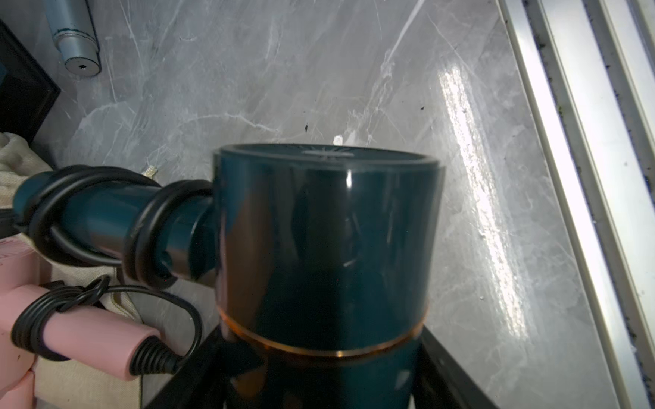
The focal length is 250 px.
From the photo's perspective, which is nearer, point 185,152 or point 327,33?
point 327,33

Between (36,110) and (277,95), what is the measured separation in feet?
0.880

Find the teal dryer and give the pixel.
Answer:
[326, 244]

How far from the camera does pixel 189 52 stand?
0.709 ft

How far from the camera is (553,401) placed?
0.506ft

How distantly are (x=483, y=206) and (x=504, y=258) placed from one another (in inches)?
1.27

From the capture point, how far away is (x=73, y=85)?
248mm

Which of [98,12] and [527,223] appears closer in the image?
[527,223]

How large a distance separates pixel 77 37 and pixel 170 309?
247mm

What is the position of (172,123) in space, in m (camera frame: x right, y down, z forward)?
(-0.139, -0.069, 0.218)

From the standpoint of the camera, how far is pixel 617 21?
0.494 feet

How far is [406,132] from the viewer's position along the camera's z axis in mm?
174

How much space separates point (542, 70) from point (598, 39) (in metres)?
0.032

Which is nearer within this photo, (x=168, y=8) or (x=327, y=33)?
(x=327, y=33)

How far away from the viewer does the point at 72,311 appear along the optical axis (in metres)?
0.184

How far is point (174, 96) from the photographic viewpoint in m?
0.219

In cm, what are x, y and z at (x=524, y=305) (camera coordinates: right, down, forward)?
(11.9, 5.7, 15.8)

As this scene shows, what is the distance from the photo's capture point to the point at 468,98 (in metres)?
0.166
